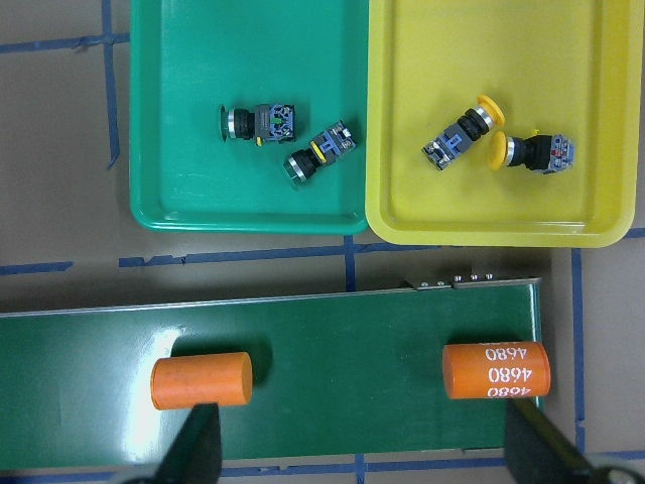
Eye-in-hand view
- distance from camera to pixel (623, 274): 489 mm
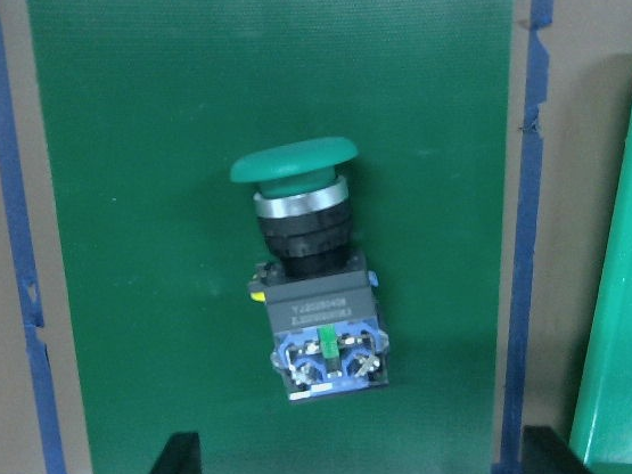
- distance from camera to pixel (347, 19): 167 mm
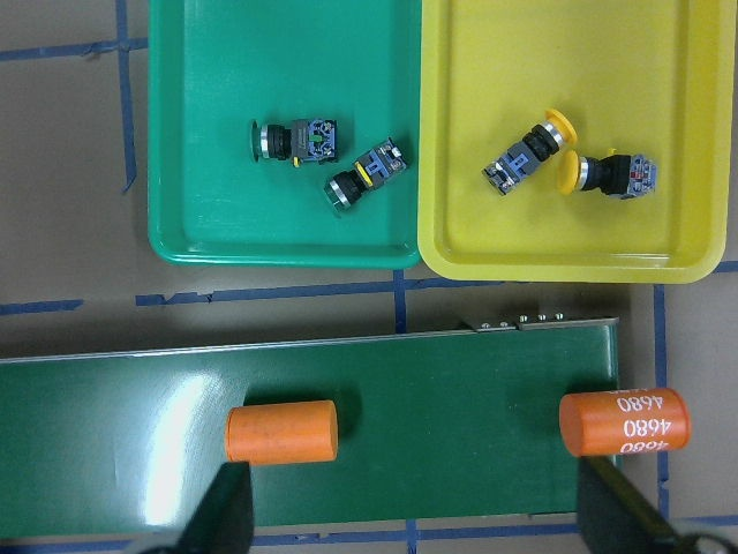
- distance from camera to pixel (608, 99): 482 mm
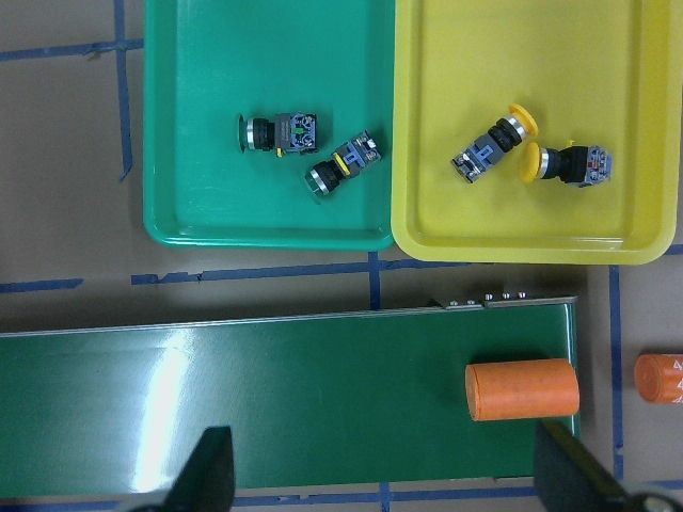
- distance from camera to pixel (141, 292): 512 mm
